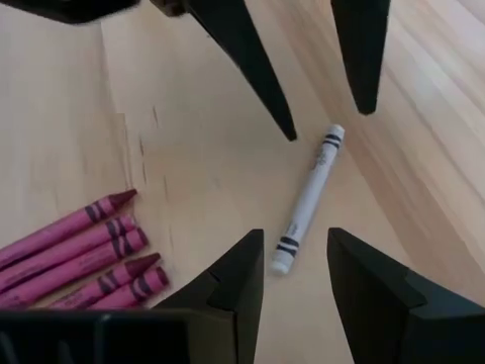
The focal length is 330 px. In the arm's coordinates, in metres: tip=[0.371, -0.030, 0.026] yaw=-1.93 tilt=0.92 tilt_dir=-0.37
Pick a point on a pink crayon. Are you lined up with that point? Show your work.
Pink crayon: at (20, 297)
Where the gripper would land if it went straight down: (291, 271)
Offset right in the picture ≈ -0.104 m
Offset up in the picture ≈ -0.014 m
Picture right, in the arm's axes = (cos(yaw), sin(yaw)) = (cos(-1.93), sin(-1.93)) = (-0.352, -0.936)
Picture up, in the arm's axes = (-sin(yaw), cos(yaw)) = (0.936, -0.352)
Move = offset right * picture right + offset up * picture up = -0.104 * (-0.352, -0.936) + (-0.014) * (0.936, -0.352) = (0.024, 0.102) m
Goal = tip + move = (0.371, -0.030) + (0.024, 0.102) = (0.395, 0.072) m
Distance to move = sqrt(0.024^2 + 0.102^2) = 0.105 m
Lined up (within 0.02 m)? 0.105 >= 0.02, so no
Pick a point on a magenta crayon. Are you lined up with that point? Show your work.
Magenta crayon: at (151, 283)
Where the gripper would land if it went straight down: (291, 271)
Offset right in the picture ≈ -0.056 m
Offset up in the picture ≈ -0.008 m
Picture right, in the arm's axes = (cos(yaw), sin(yaw)) = (cos(-1.93), sin(-1.93)) = (-0.352, -0.936)
Picture up, in the arm's axes = (-sin(yaw), cos(yaw)) = (0.936, -0.352)
Move = offset right * picture right + offset up * picture up = -0.056 * (-0.352, -0.936) + (-0.008) * (0.936, -0.352) = (0.012, 0.055) m
Goal = tip + move = (0.371, -0.030) + (0.012, 0.055) = (0.383, 0.025) m
Distance to move = sqrt(0.012^2 + 0.055^2) = 0.056 m
Lined up (within 0.02 m)? 0.056 >= 0.02, so no
